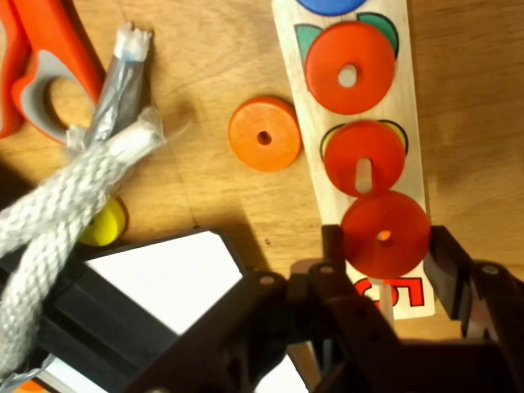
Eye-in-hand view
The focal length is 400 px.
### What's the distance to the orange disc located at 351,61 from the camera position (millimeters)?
168 mm from the camera.

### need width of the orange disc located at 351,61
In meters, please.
Somewhere near 0.038 m.

